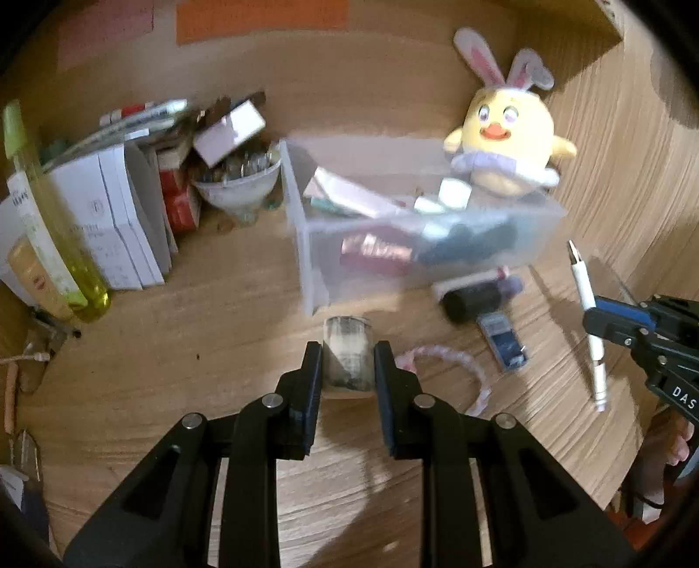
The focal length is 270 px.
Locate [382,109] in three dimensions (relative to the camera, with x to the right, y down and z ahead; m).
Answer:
(0.049, -0.249, 0.328)

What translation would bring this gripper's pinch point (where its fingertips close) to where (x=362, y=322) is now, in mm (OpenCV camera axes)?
(7, -14, 6)

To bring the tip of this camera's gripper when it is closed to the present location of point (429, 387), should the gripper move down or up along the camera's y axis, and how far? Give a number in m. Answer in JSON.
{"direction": "down", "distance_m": 0.033}

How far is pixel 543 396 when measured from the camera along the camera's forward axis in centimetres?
14.7

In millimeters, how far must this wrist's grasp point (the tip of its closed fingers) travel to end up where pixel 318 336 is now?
54

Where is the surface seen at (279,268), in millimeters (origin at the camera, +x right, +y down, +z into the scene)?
(-60, -12, 225)

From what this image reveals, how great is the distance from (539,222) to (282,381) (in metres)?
0.242

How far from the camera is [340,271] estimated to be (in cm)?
17.2

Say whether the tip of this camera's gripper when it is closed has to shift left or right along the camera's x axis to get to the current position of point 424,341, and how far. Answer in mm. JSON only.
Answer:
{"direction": "right", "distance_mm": 54}

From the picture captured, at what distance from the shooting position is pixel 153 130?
5.38 inches

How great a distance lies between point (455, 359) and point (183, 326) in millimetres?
202

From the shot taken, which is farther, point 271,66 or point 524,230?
point 271,66

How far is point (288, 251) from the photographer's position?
9.47 inches

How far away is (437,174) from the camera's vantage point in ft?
1.040

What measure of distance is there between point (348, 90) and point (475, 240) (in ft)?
0.872

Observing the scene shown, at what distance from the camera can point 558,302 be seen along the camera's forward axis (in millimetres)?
213

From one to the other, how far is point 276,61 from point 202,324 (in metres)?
0.303

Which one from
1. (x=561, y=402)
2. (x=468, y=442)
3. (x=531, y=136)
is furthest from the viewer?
(x=531, y=136)

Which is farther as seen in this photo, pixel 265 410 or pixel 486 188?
pixel 486 188

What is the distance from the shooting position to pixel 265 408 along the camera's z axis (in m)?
0.074

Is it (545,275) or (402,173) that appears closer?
(545,275)

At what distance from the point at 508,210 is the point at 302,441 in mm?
200

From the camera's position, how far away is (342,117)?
31.9 centimetres

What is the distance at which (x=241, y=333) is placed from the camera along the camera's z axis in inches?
6.99

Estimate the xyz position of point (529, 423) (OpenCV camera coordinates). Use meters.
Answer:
(0.124, 0.097, 0.134)

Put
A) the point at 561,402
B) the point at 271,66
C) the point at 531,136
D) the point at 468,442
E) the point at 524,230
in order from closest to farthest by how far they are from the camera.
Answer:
the point at 468,442 < the point at 561,402 < the point at 524,230 < the point at 271,66 < the point at 531,136

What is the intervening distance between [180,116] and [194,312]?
16.1 centimetres
